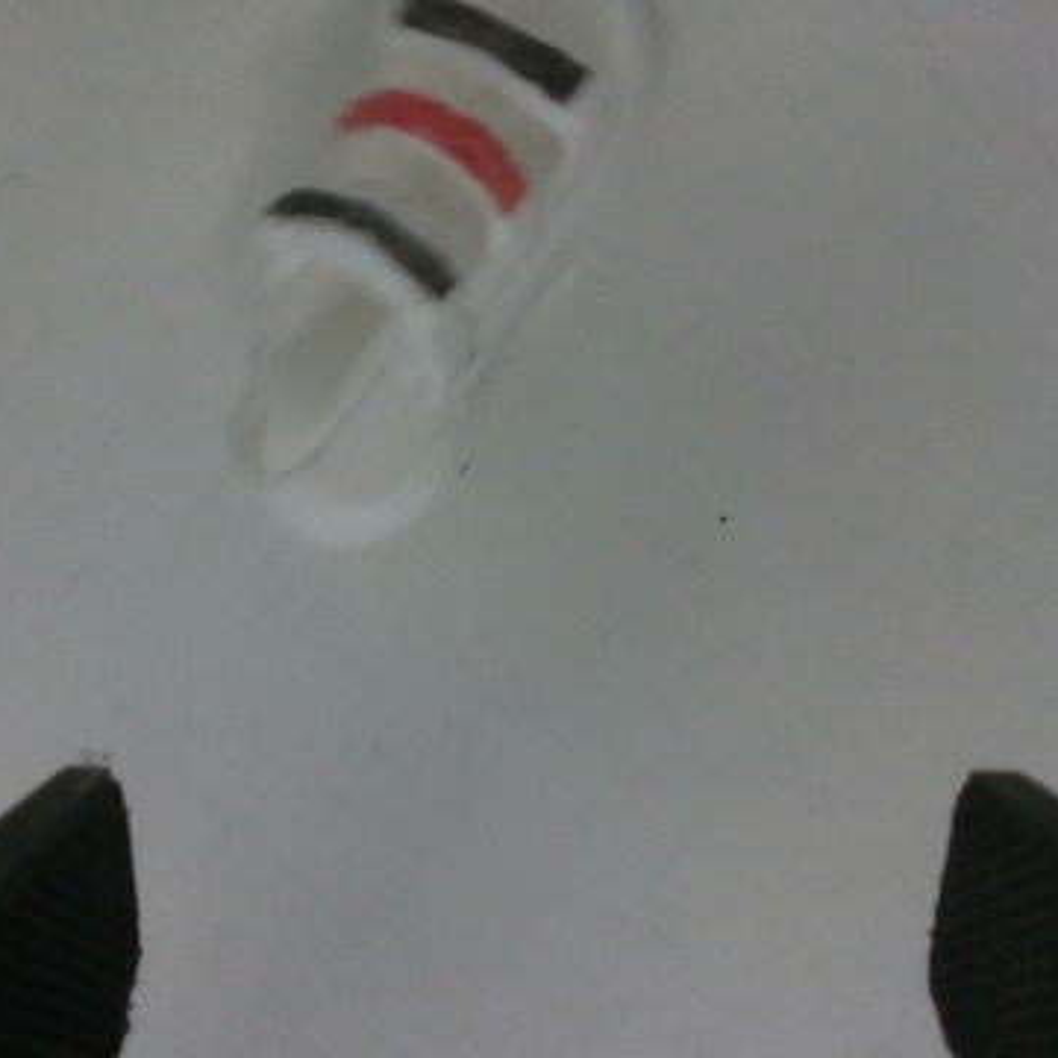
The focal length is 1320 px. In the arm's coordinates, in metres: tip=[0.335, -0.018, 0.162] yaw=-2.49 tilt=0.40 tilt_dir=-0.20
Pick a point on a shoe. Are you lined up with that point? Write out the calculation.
Shoe: pixel (395, 265)
Spot straight below the gripper: (688, 655)
Offset right in the picture ≈ -0.045 m
Offset up in the picture ≈ 0.072 m
Picture right, in the arm's axes = (cos(yaw), sin(yaw)) = (cos(-2.49), sin(-2.49)) = (-0.795, -0.606)
Picture up, in the arm's axes = (-sin(yaw), cos(yaw)) = (0.606, -0.795)
Move = offset right · picture right + offset up · picture up = -0.045 · (-0.795, -0.606) + 0.072 · (0.606, -0.795) = (0.079, -0.030) m
New position = tip + move = (0.335, -0.018) + (0.079, -0.030) = (0.414, -0.048) m
Distance to move = √(0.079² + (-0.030)²) = 0.085 m
Lined up (within 0.02 m)? 0.085 ≥ 0.02, so no
